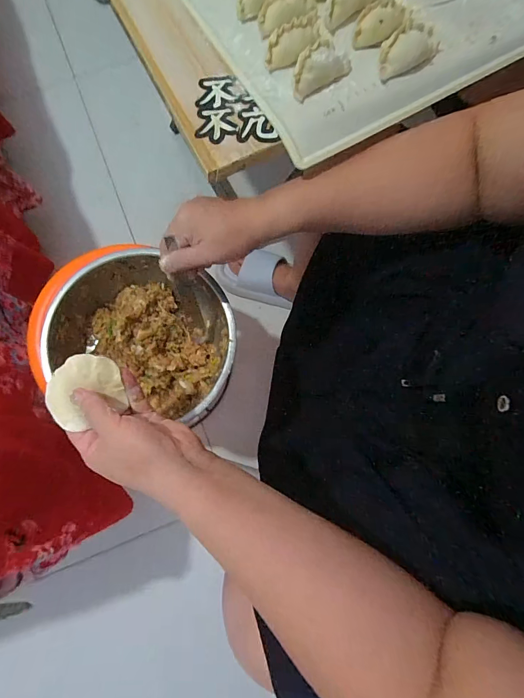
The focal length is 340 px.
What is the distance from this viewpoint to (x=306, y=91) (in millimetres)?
301

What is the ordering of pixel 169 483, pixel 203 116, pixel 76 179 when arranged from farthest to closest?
1. pixel 76 179
2. pixel 203 116
3. pixel 169 483

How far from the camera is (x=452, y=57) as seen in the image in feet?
1.078

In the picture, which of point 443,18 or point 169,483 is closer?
point 169,483

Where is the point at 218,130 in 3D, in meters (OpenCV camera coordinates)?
(-0.042, -0.194, 0.289)

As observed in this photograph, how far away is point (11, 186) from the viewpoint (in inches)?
24.95

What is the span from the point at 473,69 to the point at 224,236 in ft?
0.904

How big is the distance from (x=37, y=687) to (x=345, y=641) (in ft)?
3.560

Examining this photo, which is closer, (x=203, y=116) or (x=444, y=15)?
(x=203, y=116)

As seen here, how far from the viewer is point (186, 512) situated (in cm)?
24.3

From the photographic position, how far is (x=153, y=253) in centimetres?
42.0

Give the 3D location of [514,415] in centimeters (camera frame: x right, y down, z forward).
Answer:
(23.5, 6.1, 37.3)

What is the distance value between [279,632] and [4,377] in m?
0.472

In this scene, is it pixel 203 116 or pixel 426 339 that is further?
pixel 426 339

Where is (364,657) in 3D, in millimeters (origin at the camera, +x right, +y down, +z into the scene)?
(57, 182, 225)

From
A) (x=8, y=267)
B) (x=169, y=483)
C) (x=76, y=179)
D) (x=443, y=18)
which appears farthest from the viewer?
(x=76, y=179)

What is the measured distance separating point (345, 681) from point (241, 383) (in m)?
0.594

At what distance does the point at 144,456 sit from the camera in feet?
0.791

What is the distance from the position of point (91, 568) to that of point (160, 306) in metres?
0.579

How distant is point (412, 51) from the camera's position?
313mm

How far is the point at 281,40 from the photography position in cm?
29.8

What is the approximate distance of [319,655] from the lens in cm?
23.1

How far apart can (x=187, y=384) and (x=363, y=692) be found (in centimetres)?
30.9
